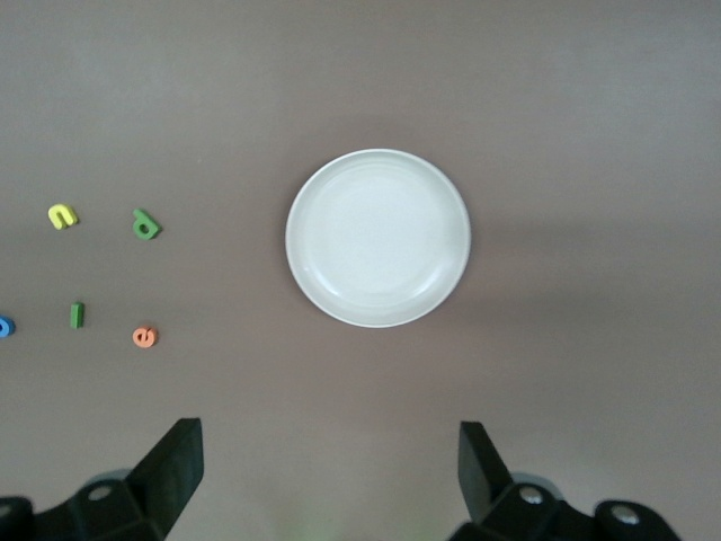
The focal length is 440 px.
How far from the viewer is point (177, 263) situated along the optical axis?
19.80 inches

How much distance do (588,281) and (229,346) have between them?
1.434 ft

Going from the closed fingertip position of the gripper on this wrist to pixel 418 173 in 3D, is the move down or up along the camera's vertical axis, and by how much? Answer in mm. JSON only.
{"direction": "up", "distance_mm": 165}

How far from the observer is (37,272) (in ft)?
1.66

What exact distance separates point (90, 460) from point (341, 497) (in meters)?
0.34

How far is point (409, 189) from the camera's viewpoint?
474mm

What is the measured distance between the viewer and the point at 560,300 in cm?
51.6

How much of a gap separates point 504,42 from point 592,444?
0.51m

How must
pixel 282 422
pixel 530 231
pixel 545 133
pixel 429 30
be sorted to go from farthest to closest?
pixel 282 422, pixel 530 231, pixel 545 133, pixel 429 30

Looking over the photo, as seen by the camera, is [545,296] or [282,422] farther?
[282,422]

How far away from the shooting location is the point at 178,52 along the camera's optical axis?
0.44 m

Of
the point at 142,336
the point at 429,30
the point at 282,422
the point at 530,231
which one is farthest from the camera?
the point at 282,422

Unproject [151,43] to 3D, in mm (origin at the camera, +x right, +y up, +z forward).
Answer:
(-214, 231, 435)

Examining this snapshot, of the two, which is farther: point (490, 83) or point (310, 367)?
point (310, 367)

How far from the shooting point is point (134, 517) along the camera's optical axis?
0.10 metres

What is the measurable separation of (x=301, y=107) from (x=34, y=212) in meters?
0.32

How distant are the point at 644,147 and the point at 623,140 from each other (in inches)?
1.00

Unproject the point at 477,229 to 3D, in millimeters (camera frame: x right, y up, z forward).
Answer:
(128, 48, 491)

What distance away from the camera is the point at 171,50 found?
437 mm

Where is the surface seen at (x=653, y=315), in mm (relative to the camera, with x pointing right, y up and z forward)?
(351, -52, 521)

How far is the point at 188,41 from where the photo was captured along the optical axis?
17.11 inches

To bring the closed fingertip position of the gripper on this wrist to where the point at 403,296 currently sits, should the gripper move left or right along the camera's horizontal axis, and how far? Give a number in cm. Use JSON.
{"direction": "right", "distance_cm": 5.8}

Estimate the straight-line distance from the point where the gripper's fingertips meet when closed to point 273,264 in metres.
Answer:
0.36

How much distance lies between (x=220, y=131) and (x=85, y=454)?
1.537 ft

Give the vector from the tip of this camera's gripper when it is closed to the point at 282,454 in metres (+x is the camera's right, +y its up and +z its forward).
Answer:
(-0.098, -0.184, 0.416)

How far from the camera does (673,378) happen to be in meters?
0.55
